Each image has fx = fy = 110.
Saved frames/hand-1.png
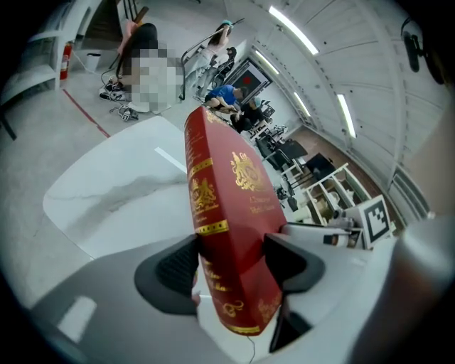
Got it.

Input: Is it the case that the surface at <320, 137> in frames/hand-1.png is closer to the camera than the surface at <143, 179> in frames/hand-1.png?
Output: No
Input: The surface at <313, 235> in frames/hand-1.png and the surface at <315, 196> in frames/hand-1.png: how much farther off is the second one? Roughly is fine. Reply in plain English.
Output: 9 ft behind.
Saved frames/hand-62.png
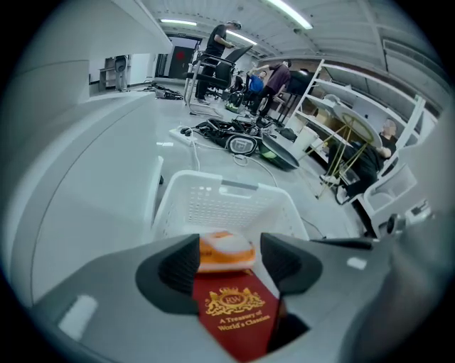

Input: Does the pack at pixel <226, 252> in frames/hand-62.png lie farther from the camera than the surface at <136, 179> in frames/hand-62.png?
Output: Yes
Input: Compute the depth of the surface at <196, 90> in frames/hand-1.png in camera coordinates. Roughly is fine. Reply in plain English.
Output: The surface at <196, 90> in frames/hand-1.png sits about 8 ft away.
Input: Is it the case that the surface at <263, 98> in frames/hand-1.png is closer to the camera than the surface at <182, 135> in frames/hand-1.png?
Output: No
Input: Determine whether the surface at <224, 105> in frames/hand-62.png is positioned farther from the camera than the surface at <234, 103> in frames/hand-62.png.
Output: Yes
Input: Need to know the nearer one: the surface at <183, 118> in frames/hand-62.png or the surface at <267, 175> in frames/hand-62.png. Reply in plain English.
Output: The surface at <267, 175> in frames/hand-62.png is nearer the lens.
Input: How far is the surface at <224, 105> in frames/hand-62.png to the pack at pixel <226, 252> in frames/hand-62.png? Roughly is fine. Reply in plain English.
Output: Around 9 ft.
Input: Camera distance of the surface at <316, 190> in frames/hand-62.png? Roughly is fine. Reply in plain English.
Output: The depth is 3 ft.
